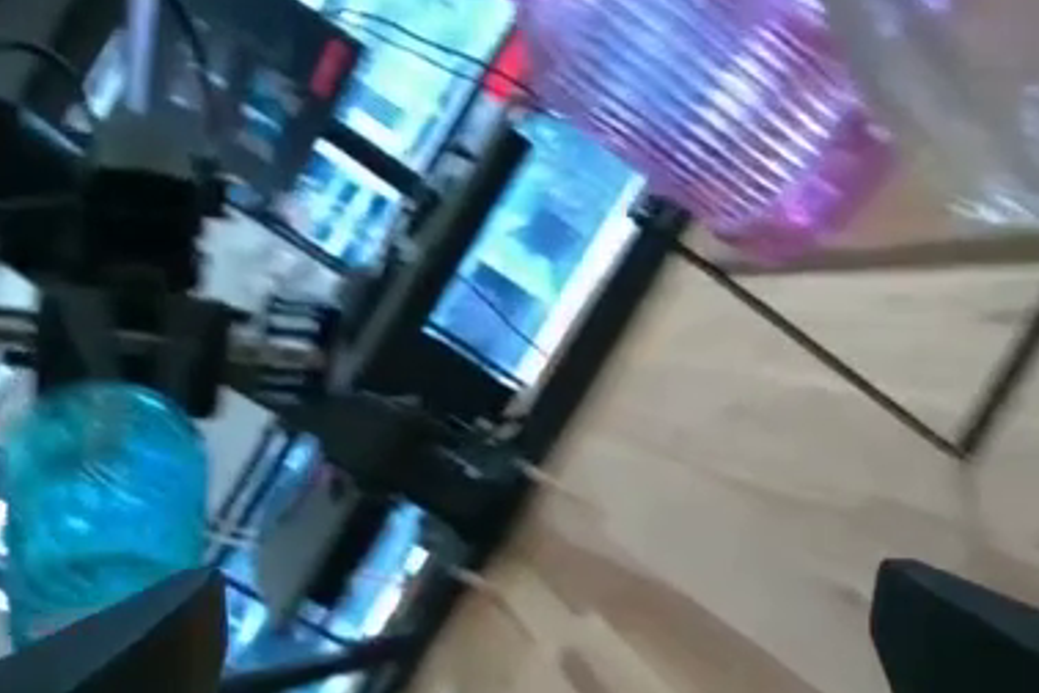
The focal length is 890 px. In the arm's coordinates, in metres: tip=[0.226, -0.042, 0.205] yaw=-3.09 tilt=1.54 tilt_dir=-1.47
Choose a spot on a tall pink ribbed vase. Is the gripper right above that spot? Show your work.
Tall pink ribbed vase: at (685, 61)
Where the gripper would land: below the picture
Error right in the picture ≈ 0.076 m
Error up in the picture ≈ 0.172 m
Picture right, in the arm's axes = (cos(yaw), sin(yaw)) = (cos(-3.09), sin(-3.09)) = (-0.999, -0.052)
Picture up, in the arm's axes = (-sin(yaw), cos(yaw)) = (0.052, -0.999)
Move = error right × picture right + error up × picture up = 0.076 × (-0.999, -0.052) + 0.172 × (0.052, -0.999) = (-0.067, -0.176) m
New position = tip + move = (0.226, -0.042) + (-0.067, -0.176) = (0.159, -0.218) m
Length of the move = √((-0.067)² + (-0.176)²) = 0.188 m
Lined up (within 0.02 m)? 0.188 ≥ 0.02, so no
